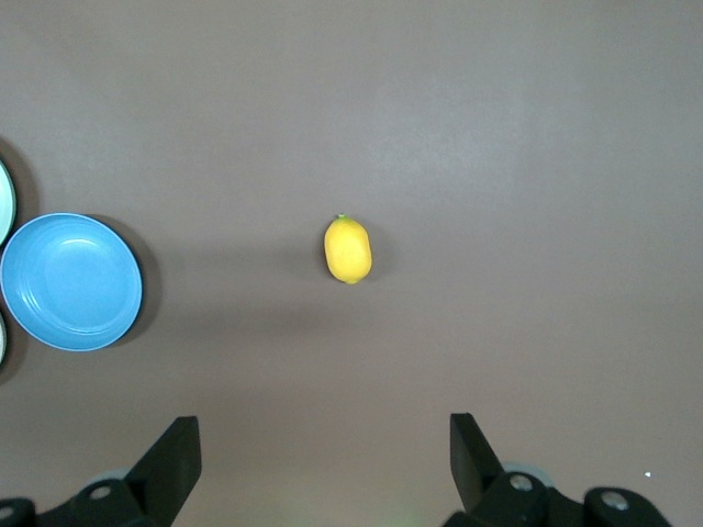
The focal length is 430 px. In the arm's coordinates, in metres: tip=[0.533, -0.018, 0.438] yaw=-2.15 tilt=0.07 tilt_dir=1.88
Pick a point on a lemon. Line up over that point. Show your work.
Lemon: pixel (347, 247)
Spot straight below the gripper: (355, 262)
Error right in the picture: about -0.009 m
Error up in the picture: about 0.019 m
Picture right, in the arm's axes = (cos(yaw), sin(yaw)) = (cos(-2.15), sin(-2.15)) = (-0.547, -0.837)
Picture up, in the arm's axes = (-sin(yaw), cos(yaw)) = (0.837, -0.547)
Move = error right * picture right + error up * picture up = -0.009 * (-0.547, -0.837) + 0.019 * (0.837, -0.547) = (0.021, -0.003) m
Goal = tip + move = (0.533, -0.018) + (0.021, -0.003) = (0.554, -0.021) m
Length of the move = sqrt(0.021^2 + (-0.003)^2) = 0.021 m
Lined up to begin with (within 0.02 m)? 0.021 >= 0.02, so no
